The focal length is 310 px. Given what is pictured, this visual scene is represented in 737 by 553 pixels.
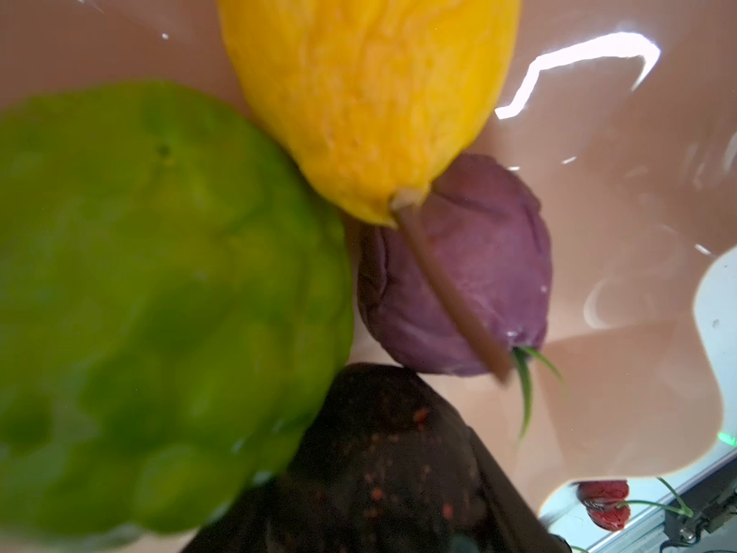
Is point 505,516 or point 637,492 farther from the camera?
point 637,492

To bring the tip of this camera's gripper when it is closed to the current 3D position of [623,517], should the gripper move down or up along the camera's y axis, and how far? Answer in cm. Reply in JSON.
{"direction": "down", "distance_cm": 11.2}

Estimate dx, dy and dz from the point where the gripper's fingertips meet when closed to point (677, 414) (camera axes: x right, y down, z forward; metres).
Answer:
(0.105, -0.006, 0.010)

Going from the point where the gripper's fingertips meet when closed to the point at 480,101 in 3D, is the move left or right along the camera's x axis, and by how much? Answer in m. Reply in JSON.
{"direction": "right", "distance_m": 0.021}

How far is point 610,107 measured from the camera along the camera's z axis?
85 millimetres

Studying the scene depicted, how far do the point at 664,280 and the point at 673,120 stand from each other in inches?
1.83

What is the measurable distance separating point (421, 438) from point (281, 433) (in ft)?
0.095

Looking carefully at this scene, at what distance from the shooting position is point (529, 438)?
123 mm

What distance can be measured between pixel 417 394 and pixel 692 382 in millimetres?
101

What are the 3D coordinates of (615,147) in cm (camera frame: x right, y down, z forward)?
(7.3, -3.6, 9.1)

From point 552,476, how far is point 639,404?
1.59 inches

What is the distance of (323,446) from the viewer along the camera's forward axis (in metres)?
0.066

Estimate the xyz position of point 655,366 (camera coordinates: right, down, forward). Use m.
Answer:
(0.099, 0.029, 0.106)

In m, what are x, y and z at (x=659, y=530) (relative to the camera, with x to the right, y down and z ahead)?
(0.291, 0.238, 0.312)

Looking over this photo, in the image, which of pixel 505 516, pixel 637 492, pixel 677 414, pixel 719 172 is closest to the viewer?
pixel 505 516

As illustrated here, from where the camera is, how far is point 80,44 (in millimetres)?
62

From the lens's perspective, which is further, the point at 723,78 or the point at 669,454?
the point at 669,454

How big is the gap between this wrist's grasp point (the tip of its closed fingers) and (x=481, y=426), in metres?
0.057

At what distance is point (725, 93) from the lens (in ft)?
0.247

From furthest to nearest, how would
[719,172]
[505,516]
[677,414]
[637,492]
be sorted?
[637,492]
[677,414]
[719,172]
[505,516]

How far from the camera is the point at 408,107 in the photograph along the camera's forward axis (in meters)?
0.048

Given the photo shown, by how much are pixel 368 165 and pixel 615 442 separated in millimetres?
130

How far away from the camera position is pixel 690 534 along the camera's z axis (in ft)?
0.992

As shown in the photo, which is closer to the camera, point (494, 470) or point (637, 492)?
point (494, 470)

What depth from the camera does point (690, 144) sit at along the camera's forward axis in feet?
0.274

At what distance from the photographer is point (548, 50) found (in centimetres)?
8.0
